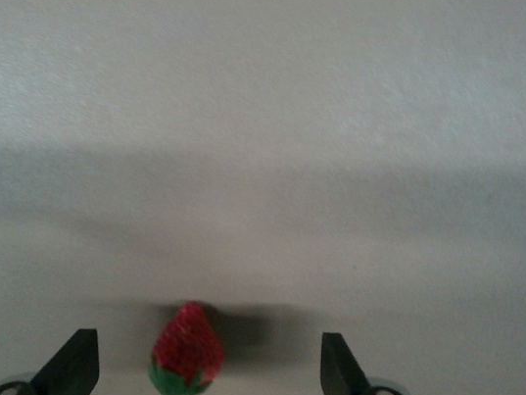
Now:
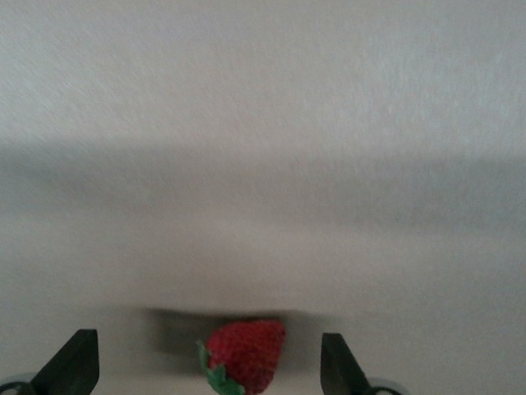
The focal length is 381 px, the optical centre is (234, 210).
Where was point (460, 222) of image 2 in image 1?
[413, 273]
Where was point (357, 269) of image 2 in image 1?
[319, 313]
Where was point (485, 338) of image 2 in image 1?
[436, 378]
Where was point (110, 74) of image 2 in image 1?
[95, 133]
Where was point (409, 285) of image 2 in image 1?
[367, 329]
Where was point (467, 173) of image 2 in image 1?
[419, 229]
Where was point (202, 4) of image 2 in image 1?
[179, 74]
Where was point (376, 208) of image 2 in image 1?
[337, 259]
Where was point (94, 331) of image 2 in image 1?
on the gripper
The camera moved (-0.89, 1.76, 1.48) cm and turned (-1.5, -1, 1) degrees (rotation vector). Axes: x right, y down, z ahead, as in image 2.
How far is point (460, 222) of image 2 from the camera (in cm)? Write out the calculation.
Same point in image 1: (413, 273)
Lens distortion: small
Without the rotation = (413, 273) rotated by (1.5, 1, -1) degrees = (421, 260)
Disparity in x = 421 - 460 = -39 px
Pixels from centre = 421 - 234 = 187 px
Depth = (focal length * move right - pixels from centre * move ahead) / disparity = (381 * (-0.89) - 187 * 1.48) / (-39) = (-339.09 - 276.76) / (-39) = -615.85 / (-39) = 15.8 cm
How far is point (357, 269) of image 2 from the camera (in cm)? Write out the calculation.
Same point in image 1: (319, 313)
Lens distortion: small
Without the rotation = (319, 313) rotated by (1.5, 1, -1) degrees = (327, 301)
Disparity in y = 301 - 269 = 32 px
Pixels from centre = 301 - 210 = 91 px
Depth = (focal length * move down - pixels from centre * move ahead) / disparity = (381 * 1.76 - 91 * 1.48) / 32 = (670.56 - 134.68) / 32 = 535.88 / 32 = 16.7 cm
